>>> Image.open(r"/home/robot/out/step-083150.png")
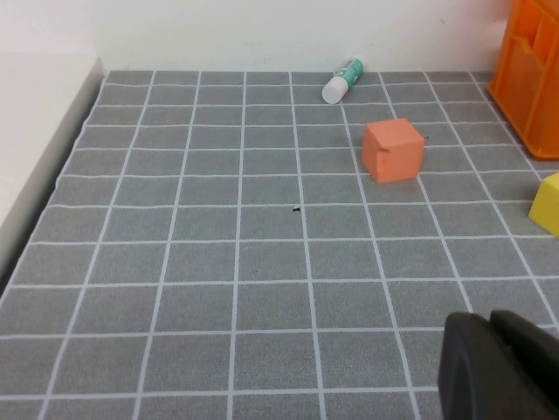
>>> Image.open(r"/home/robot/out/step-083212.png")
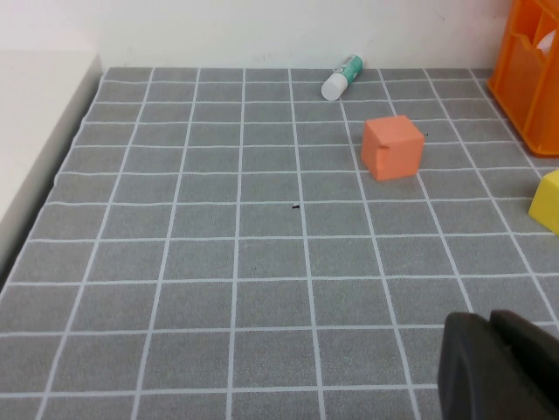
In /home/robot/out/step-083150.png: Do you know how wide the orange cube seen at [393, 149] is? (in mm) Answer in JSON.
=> {"answer_mm": 49}
